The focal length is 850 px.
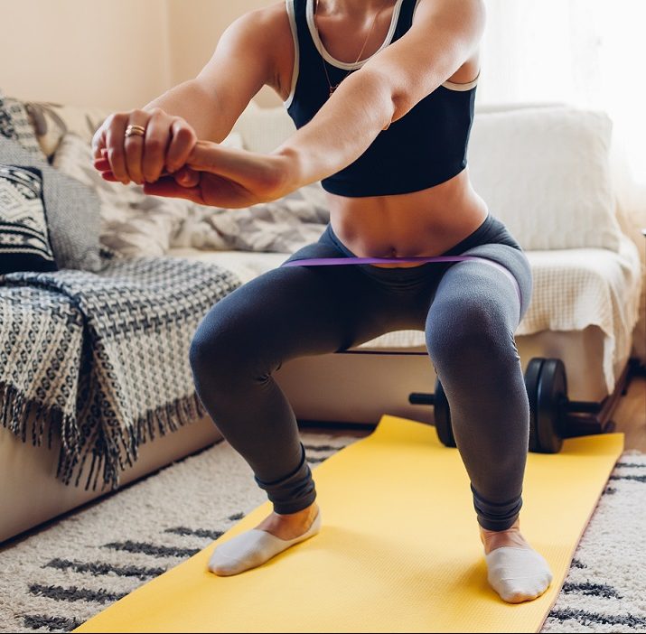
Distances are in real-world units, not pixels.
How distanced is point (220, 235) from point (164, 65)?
1292 mm

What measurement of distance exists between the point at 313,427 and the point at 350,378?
203 millimetres

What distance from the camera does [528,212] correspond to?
2.57m

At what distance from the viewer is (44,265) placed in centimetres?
202

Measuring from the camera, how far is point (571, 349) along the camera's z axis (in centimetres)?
217

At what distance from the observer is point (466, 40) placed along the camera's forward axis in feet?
3.79

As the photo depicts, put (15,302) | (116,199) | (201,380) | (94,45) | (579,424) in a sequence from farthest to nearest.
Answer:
(94,45) > (116,199) > (579,424) > (15,302) > (201,380)

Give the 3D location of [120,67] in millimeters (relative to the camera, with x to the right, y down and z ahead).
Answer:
(-803, -992, 3383)

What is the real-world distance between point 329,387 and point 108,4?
6.08ft

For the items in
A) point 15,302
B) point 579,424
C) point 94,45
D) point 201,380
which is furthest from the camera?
point 94,45

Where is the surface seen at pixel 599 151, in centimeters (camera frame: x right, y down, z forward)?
(85, -51, 262)

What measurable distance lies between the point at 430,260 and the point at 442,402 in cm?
81

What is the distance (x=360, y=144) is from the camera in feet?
3.11

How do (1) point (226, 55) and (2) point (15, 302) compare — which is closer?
(1) point (226, 55)

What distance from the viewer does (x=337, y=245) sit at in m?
1.55

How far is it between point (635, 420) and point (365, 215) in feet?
4.38

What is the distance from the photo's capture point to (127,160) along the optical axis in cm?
83

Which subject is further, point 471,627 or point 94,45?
point 94,45

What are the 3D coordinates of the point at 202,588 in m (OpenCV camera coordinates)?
(-0.19, 0.43, 1.36)

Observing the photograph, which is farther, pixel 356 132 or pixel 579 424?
pixel 579 424

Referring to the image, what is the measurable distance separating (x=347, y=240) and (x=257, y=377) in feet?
1.02

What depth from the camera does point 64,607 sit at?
1.35 metres

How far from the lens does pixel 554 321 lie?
7.00ft
